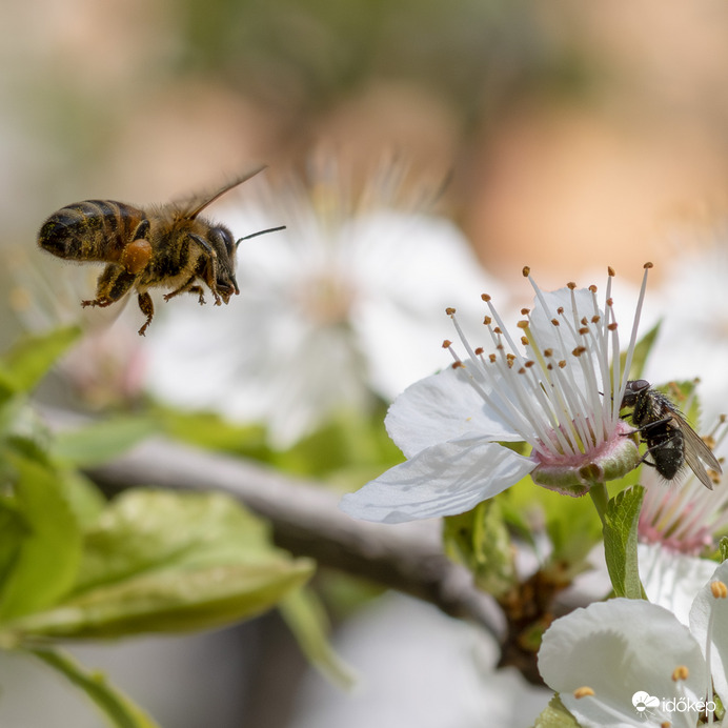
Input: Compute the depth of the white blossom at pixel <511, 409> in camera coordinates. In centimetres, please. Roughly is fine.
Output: 8 cm, roughly.
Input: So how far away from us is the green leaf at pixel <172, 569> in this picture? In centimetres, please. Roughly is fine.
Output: Depth: 9 cm.
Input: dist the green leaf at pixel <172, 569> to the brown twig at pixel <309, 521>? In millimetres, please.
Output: Around 15 mm, point to point.
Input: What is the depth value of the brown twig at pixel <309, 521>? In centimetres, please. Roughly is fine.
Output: 11 cm from the camera.
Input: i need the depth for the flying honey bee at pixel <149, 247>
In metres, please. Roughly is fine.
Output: The camera is 0.09 m from the flying honey bee at pixel <149, 247>.
